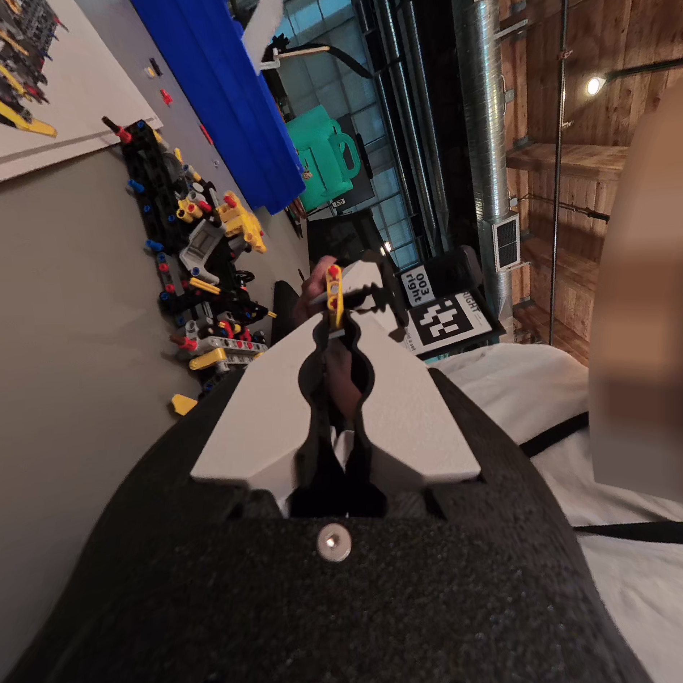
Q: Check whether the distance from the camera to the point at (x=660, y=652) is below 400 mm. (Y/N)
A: Y
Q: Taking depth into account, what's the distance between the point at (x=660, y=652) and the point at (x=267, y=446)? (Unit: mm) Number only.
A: 351
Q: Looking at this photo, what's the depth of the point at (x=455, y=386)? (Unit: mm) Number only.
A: 88
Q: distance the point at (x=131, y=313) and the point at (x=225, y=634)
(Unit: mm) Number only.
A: 175
